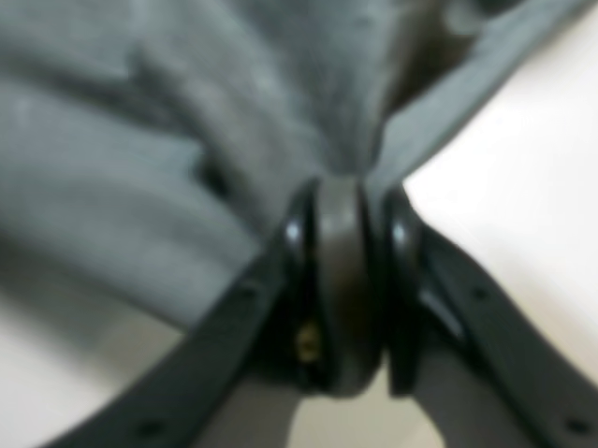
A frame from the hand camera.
Between pixel <467, 383> and pixel <20, 322>, how much farther out is the latter (centimeters)? Number only. 15
Depth to pixel <528, 282>, please. (in centimeters) Number only. 19
need distance pixel <499, 148> to pixel <561, 239>
(in centimeters) Number only. 4
What distance is pixel <109, 323> from the camera at (centimeters)? Number only. 21
What's the distance to pixel <561, 239> from the camera position (centimeters)? Number only. 19
Depth reading at pixel <499, 148> (centimeters)? Number only. 20
Checking: how far is pixel <300, 439> from my camera right now (centimeters)? Number only. 19
